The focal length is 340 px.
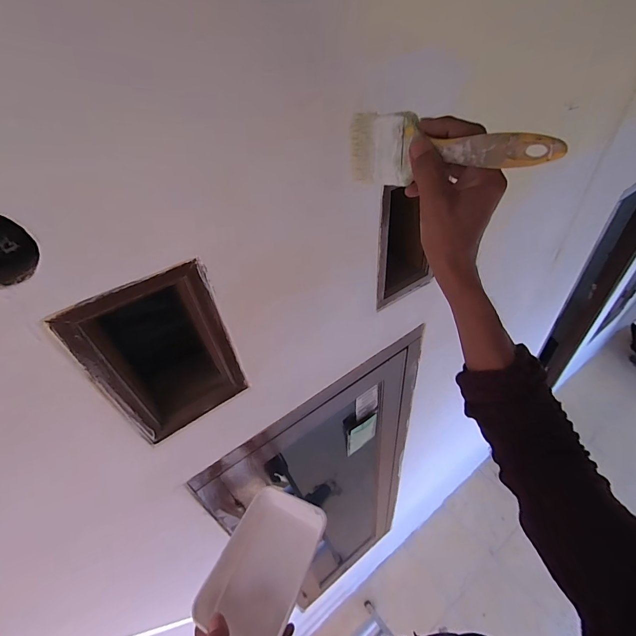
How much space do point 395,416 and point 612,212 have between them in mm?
1115

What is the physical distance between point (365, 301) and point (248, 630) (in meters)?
0.493

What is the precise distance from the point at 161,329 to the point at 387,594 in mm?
2448

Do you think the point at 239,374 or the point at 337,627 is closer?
the point at 239,374

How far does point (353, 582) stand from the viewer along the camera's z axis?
6.836 ft

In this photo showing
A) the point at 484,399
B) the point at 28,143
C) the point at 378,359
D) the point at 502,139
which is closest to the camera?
the point at 502,139

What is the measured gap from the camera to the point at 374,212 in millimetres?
513

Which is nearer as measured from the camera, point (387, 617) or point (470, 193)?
point (470, 193)

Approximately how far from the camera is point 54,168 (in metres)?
0.454

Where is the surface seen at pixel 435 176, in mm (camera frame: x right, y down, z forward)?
(100, -120, 288)

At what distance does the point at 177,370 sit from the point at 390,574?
2366 mm

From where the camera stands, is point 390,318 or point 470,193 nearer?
point 470,193

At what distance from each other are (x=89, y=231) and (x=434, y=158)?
47.5 centimetres

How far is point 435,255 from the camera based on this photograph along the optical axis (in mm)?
318

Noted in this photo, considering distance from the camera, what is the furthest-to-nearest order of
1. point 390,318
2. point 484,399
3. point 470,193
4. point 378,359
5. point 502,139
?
point 378,359 → point 390,318 → point 484,399 → point 470,193 → point 502,139

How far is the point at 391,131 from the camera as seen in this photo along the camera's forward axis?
0.317m

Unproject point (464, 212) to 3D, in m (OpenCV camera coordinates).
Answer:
(0.124, -0.089, 0.288)

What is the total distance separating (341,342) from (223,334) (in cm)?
26.4

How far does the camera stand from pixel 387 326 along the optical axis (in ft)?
2.291

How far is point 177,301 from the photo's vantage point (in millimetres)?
479

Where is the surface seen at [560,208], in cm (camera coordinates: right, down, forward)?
(78.4, -35.4, 110.1)

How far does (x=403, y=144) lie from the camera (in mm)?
313

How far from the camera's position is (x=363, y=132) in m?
0.342
